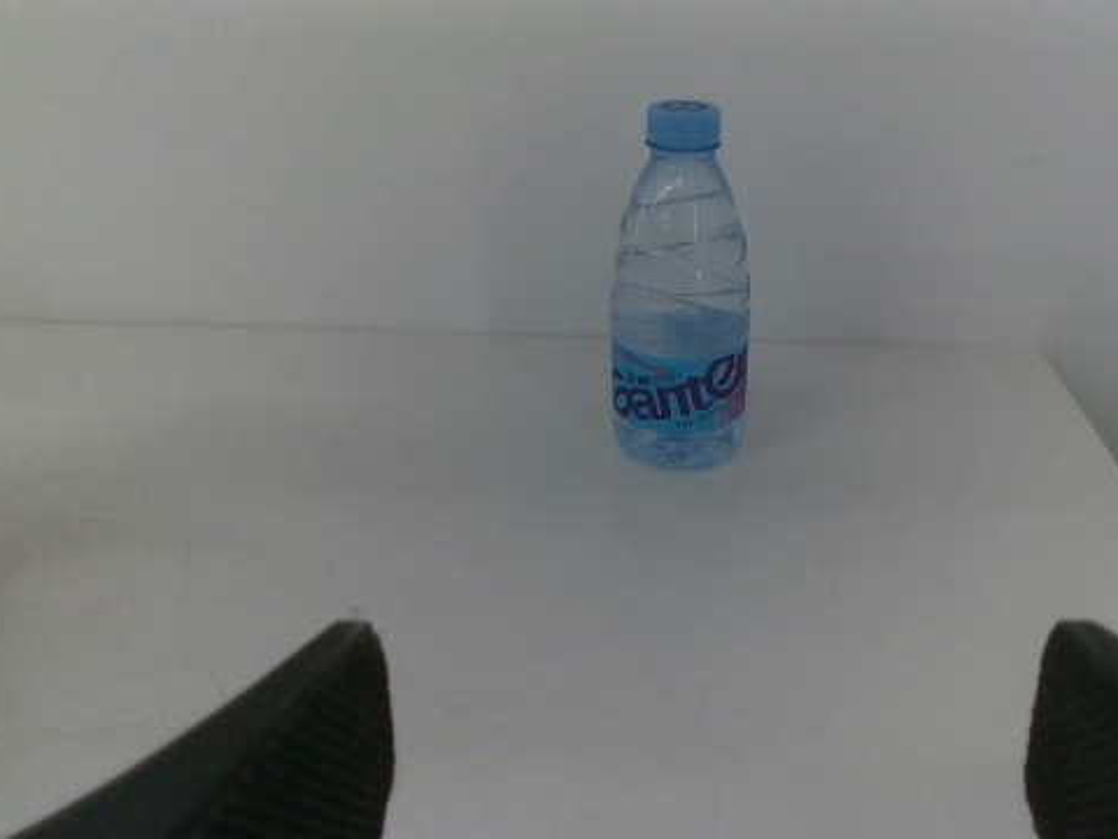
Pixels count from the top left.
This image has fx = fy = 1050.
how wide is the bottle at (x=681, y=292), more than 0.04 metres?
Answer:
Yep.
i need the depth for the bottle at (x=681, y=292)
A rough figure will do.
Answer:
Its depth is about 48 centimetres.
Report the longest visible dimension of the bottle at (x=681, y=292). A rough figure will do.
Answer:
Around 17 centimetres, longest side.
